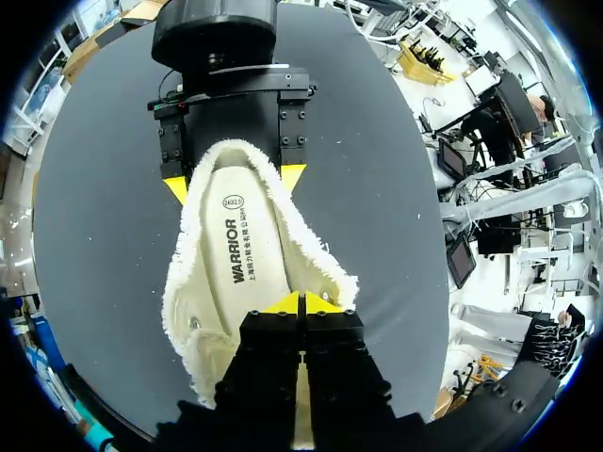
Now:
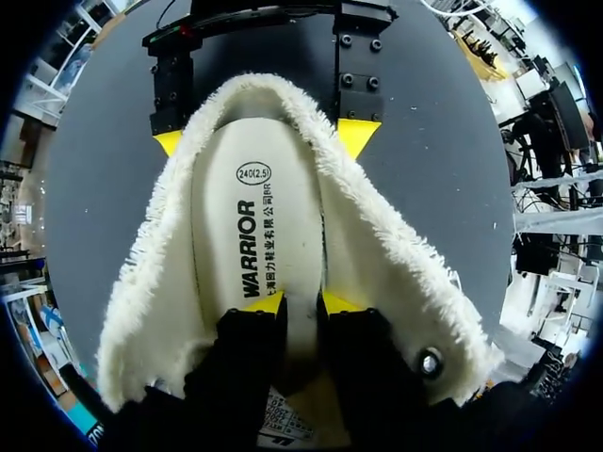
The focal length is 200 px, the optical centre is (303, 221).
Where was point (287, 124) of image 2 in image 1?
[252, 170]
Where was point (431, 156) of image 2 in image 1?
[353, 176]
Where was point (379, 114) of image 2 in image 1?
[304, 160]
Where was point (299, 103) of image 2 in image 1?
[258, 158]
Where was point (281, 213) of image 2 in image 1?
[252, 224]
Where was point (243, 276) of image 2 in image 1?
[232, 268]
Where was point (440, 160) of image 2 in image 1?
[361, 177]
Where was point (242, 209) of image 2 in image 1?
[228, 224]
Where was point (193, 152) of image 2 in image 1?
[202, 192]
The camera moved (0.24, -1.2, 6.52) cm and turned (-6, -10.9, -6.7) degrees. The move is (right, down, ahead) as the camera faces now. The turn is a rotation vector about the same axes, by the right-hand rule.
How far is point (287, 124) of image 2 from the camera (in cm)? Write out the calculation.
Match in image 1: (252, 170)
Lens distortion: too large to triangulate
Depth by eye ≈ 9.5 cm
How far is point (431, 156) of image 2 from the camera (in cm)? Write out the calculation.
Match in image 1: (353, 176)
Lens distortion: too large to triangulate
Depth by eye ≈ 12.0 cm
